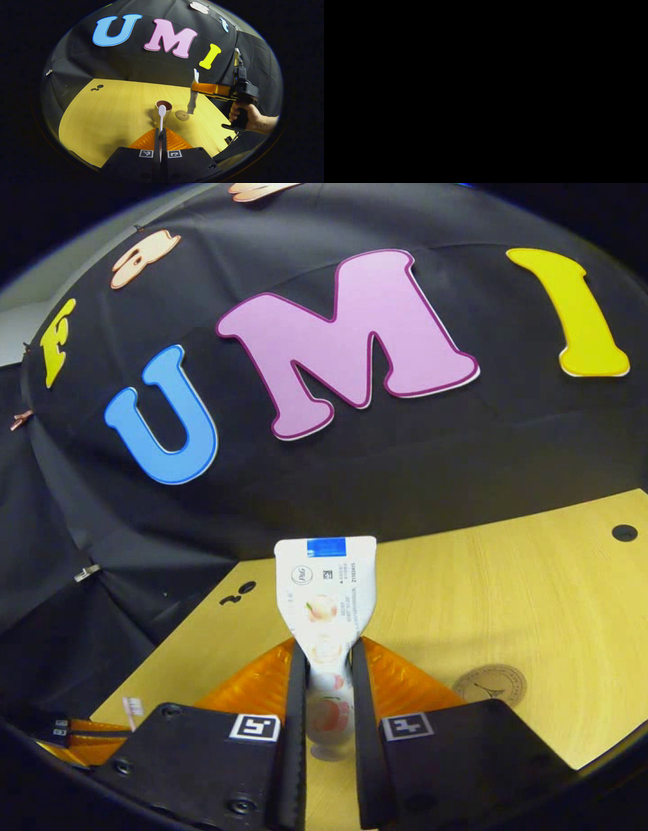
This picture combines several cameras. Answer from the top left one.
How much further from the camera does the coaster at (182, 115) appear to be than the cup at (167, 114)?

approx. 11 cm

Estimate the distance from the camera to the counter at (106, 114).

approx. 32 cm

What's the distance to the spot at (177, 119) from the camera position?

approx. 42 cm

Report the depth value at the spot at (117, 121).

approx. 31 cm

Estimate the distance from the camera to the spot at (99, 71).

approx. 49 cm

